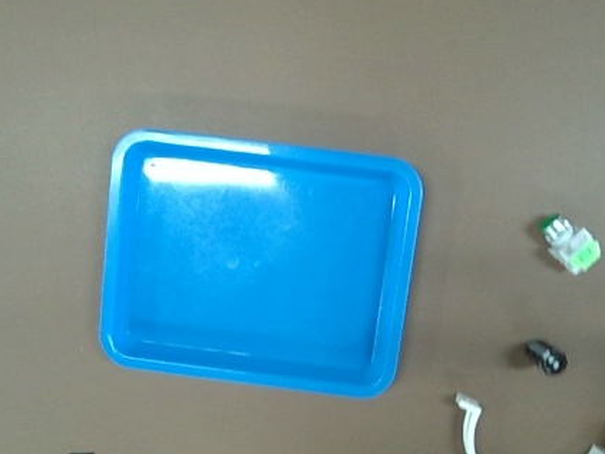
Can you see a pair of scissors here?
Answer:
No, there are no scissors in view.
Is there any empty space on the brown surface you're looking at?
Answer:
Yes, plenty.
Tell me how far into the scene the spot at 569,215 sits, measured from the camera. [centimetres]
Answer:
about 61.9cm
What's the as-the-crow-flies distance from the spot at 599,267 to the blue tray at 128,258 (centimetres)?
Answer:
about 52.9cm
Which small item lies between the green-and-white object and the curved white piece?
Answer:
The small black cylindrical object.
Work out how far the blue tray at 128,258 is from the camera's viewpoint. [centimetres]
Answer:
about 62.4cm
